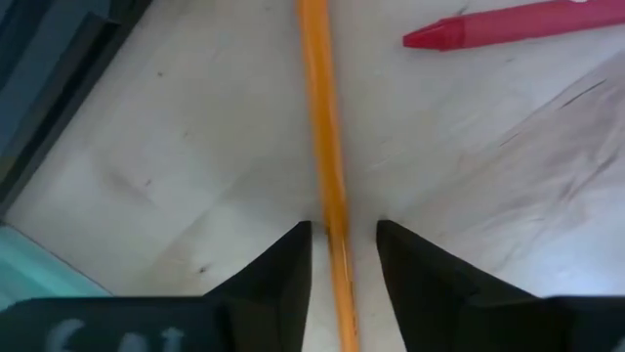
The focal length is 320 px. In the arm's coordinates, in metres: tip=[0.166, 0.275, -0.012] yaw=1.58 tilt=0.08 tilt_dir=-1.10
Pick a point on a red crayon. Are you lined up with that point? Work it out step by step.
Red crayon: at (539, 20)
Going straight down, the gripper lands at: (345, 234)
Error right in the image ≈ 0.043 m
Error up in the image ≈ 0.066 m
Image right, in the arm's axes = (cos(yaw), sin(yaw)) = (cos(1.58), sin(1.58)) = (-0.009, 1.000)
Image up, in the arm's axes = (-sin(yaw), cos(yaw)) = (-1.000, -0.009)
Move = error right × image right + error up × image up = 0.043 × (-0.009, 1.000) + 0.066 × (-1.000, -0.009) = (-0.066, 0.042) m
Goal = tip + move = (0.166, 0.275) + (-0.066, 0.042) = (0.100, 0.317) m
Distance to move = √((-0.066)² + 0.042²) = 0.078 m
Lined up (within 0.02 m)? 0.078 ≥ 0.02, so no
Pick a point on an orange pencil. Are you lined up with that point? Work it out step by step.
Orange pencil: at (330, 170)
Going straight down, the gripper lands at: (345, 234)
Error right in the image ≈ -0.005 m
Error up in the image ≈ 0.026 m
Image right, in the arm's axes = (cos(yaw), sin(yaw)) = (cos(1.58), sin(1.58)) = (-0.009, 1.000)
Image up, in the arm's axes = (-sin(yaw), cos(yaw)) = (-1.000, -0.009)
Move = error right × image right + error up × image up = -0.005 × (-0.009, 1.000) + 0.026 × (-1.000, -0.009) = (-0.026, -0.005) m
Goal = tip + move = (0.166, 0.275) + (-0.026, -0.005) = (0.140, 0.270) m
Distance to move = √((-0.026)² + (-0.005)²) = 0.026 m
Lined up (within 0.02 m)? 0.026 ≥ 0.02, so no
